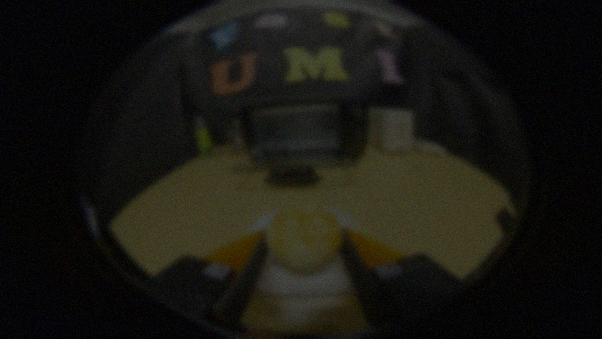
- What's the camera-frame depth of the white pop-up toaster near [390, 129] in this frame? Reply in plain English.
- Its depth is about 40.9 cm.
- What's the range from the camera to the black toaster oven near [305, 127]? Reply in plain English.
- Its depth is about 57.9 cm.
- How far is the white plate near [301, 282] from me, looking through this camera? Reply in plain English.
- I'd estimate 11.4 cm.
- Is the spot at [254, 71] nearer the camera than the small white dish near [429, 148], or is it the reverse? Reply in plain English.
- Should be the small white dish near [429, 148].
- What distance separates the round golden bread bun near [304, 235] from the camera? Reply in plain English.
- About 10.9 cm from the camera.
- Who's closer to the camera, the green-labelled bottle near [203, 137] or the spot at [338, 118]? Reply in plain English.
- Should be the spot at [338, 118].
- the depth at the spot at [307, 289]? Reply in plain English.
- About 10.5 cm from the camera.
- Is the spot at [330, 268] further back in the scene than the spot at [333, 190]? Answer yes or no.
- No
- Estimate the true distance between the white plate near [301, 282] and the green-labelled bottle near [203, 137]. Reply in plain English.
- Somewhere around 61.9 cm.
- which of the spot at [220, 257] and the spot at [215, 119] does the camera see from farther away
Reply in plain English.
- That would be the spot at [215, 119].
